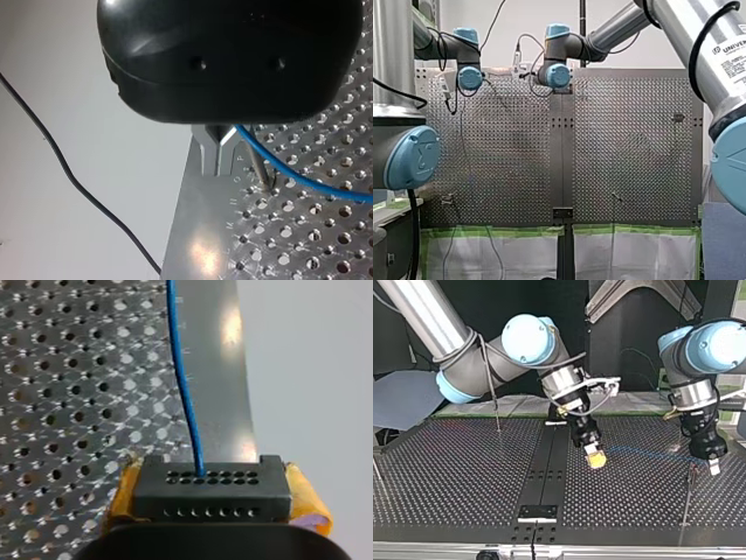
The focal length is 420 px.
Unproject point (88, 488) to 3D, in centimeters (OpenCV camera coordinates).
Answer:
(-7.1, 5.0, 31.4)

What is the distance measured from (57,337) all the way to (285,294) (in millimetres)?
183

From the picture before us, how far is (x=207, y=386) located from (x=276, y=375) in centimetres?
6.0

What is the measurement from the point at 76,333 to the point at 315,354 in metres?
0.190

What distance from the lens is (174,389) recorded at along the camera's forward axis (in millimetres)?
326

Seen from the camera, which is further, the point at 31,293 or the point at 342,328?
the point at 342,328

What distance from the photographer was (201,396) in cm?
32.8

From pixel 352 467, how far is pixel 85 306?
250mm

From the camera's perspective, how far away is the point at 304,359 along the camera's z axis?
34.8cm

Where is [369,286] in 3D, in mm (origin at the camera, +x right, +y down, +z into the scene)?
(155, -113, 357)

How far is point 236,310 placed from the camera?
33.5 centimetres

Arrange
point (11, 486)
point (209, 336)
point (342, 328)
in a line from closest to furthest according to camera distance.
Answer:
1. point (11, 486)
2. point (209, 336)
3. point (342, 328)

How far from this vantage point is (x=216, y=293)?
0.333m

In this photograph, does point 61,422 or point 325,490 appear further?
point 325,490

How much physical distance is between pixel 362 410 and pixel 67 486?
9.66 inches

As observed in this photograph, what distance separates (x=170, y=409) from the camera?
32.5 cm

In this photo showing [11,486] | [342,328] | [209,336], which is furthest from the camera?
[342,328]

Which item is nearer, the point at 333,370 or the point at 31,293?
the point at 31,293

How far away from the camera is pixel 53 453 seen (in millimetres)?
312

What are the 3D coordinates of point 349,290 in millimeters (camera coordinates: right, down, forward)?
(137, -109, 354)

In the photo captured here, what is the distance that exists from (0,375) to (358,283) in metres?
0.292

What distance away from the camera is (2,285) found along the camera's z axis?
31.3 centimetres

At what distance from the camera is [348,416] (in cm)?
35.3
